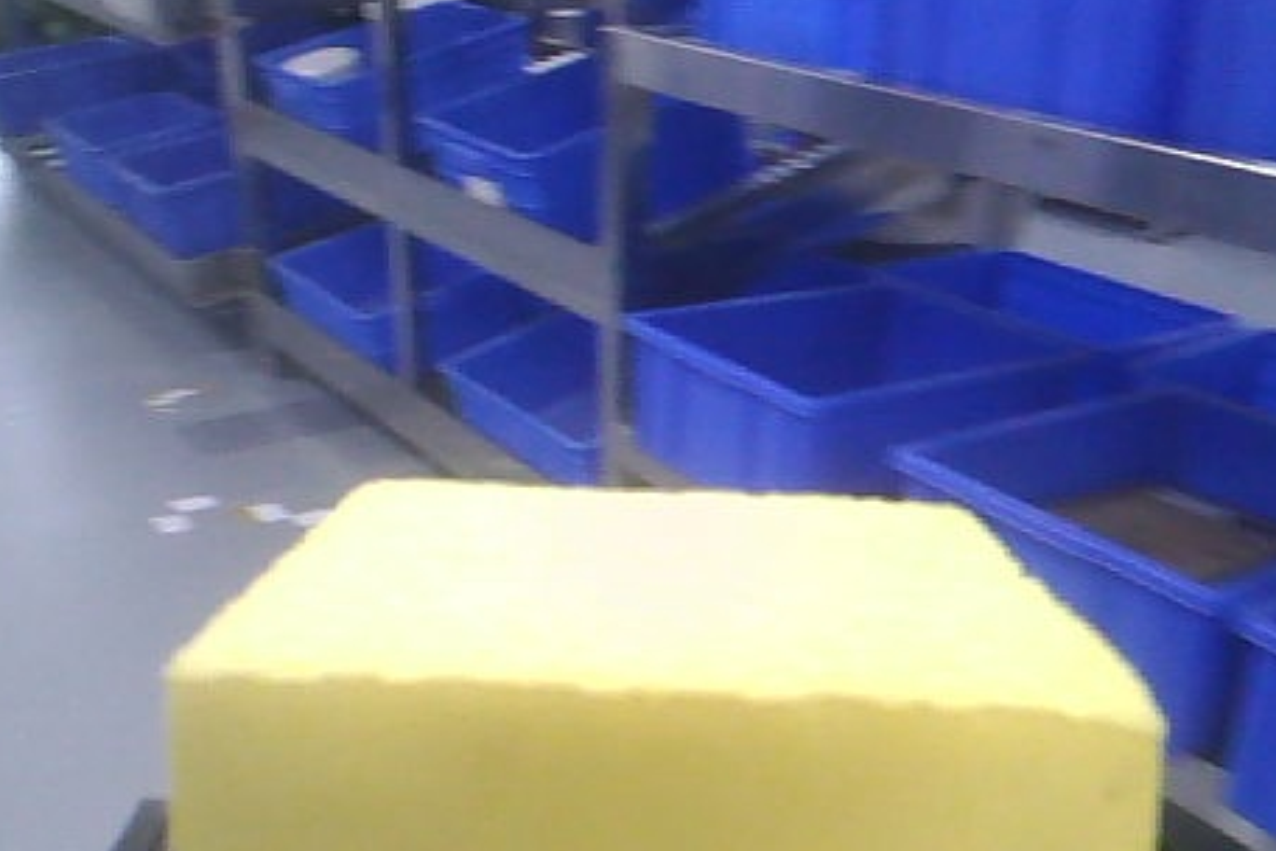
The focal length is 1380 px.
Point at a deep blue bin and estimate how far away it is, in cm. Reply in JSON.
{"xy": [793, 351], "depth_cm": 181.2}
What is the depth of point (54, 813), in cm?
162.9
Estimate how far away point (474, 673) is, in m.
0.07
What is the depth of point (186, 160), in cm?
312.3
